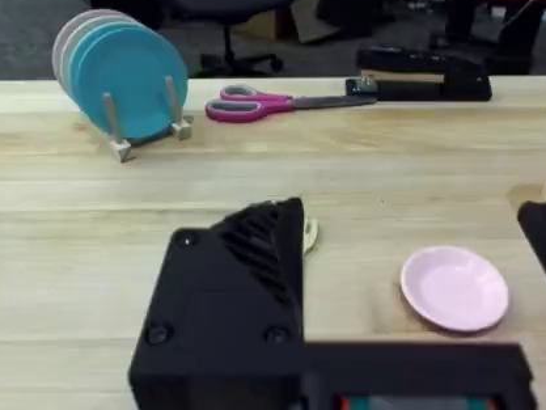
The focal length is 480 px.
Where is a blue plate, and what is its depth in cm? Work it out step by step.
Pixel: (123, 63)
Endpoints: (99, 36), (163, 129)
Size in the image = sqrt((163 - 99)^2 + (129 - 36)^2) = 113 px
True size: about 11.4 cm
Depth = focal length * true size / size in the image = 480 * 11.4 / 113 = 48.4 cm
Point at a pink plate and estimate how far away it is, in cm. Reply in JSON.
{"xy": [456, 292], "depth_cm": 36.2}
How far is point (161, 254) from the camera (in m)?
0.40
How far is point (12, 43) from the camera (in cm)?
284.1
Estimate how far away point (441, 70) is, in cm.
58.7
